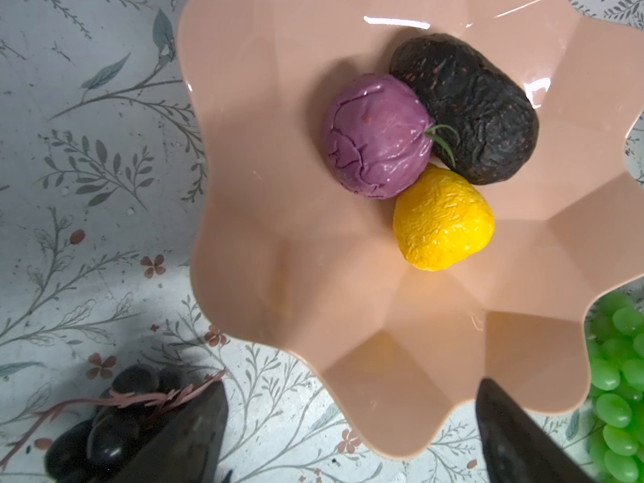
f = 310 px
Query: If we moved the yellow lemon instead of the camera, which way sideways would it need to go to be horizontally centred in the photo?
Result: left
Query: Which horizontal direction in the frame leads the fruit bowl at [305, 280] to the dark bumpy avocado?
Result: right
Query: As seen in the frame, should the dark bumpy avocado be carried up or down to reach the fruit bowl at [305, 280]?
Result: down
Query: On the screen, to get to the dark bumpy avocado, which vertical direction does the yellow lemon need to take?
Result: up
